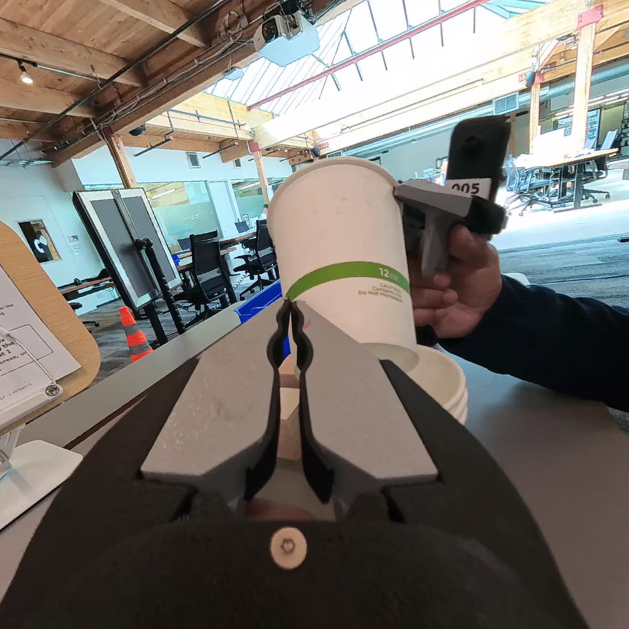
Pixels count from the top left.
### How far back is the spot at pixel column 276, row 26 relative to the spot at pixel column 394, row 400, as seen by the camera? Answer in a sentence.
Measured from the camera, the spot at pixel column 276, row 26 sits behind the spot at pixel column 394, row 400 by 310 centimetres.

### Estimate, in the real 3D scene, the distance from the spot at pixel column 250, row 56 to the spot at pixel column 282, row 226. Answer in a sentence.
The vector from the spot at pixel column 250, row 56 to the spot at pixel column 282, row 226 has a length of 504 centimetres.

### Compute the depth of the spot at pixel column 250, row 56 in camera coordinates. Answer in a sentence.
Looking through the camera, the spot at pixel column 250, row 56 is about 403 centimetres away.

